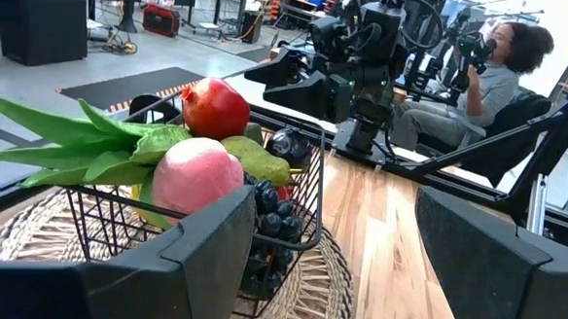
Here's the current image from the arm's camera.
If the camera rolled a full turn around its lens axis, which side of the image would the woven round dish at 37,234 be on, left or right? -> left
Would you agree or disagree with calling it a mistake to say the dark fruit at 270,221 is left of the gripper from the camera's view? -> disagree
